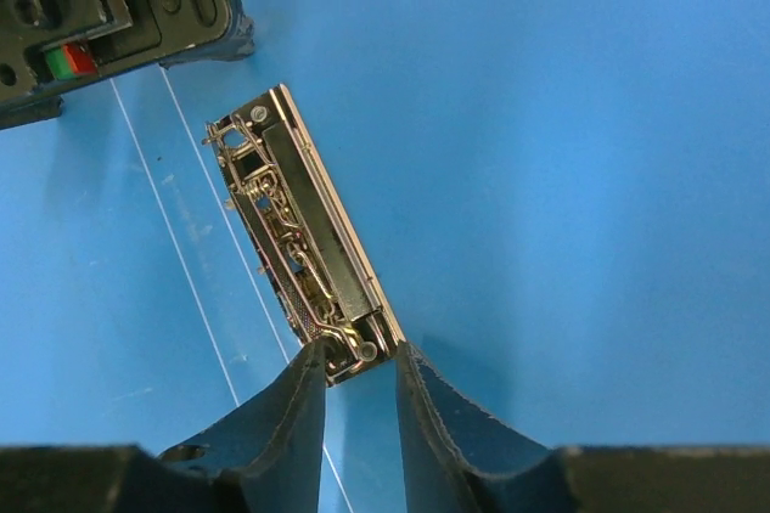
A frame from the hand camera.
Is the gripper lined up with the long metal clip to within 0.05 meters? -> yes
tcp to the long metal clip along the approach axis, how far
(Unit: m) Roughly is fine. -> 0.04 meters
